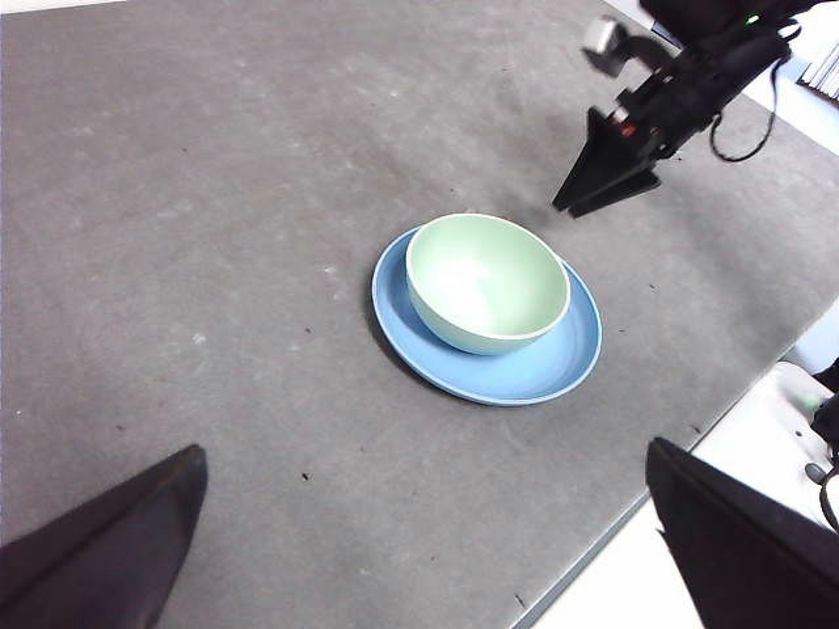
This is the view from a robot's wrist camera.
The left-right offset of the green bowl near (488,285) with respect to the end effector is 0.053 m right.
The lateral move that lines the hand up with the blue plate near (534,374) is 0.085 m right.
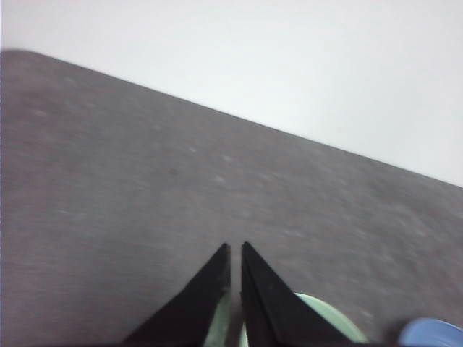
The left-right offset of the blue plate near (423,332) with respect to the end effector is 0.232 m right.
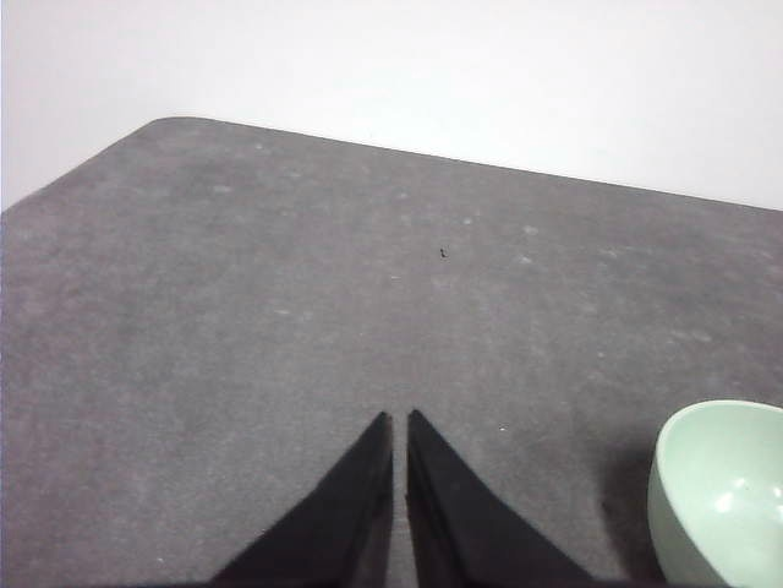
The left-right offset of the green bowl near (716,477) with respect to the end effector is 0.152 m right.
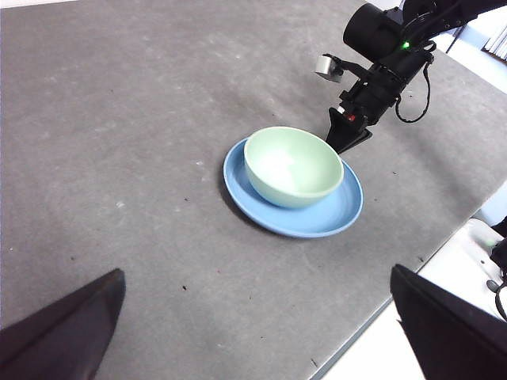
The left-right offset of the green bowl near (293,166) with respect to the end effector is 0.051 m right.
